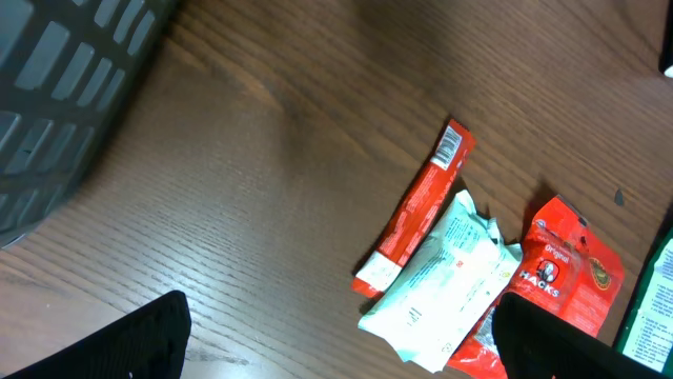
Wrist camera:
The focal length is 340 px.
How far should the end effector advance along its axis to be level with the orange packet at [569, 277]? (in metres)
0.14 m
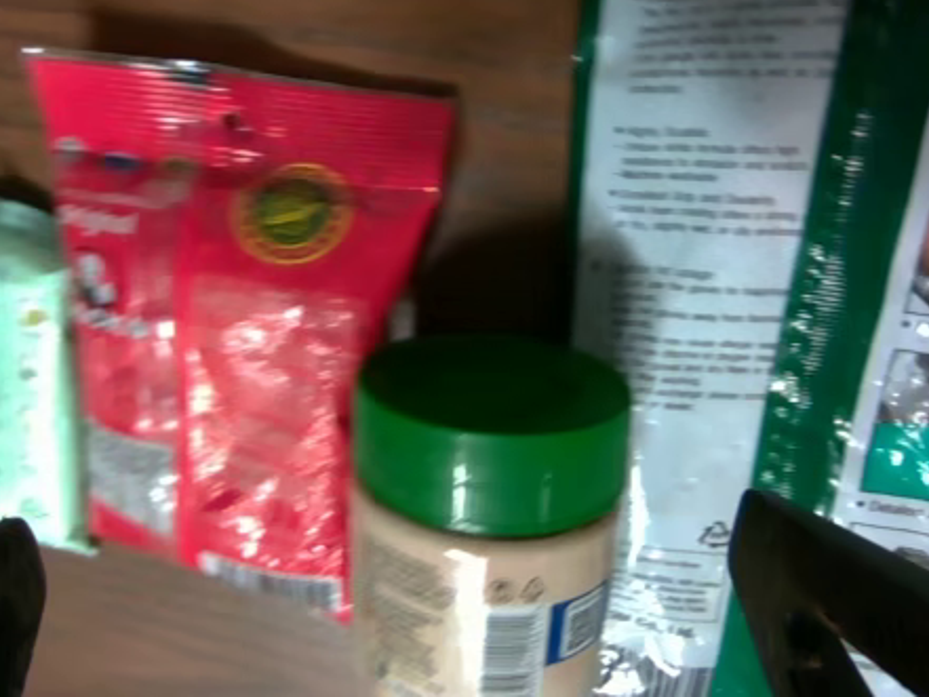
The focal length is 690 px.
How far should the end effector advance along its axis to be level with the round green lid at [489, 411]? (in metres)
0.05 m
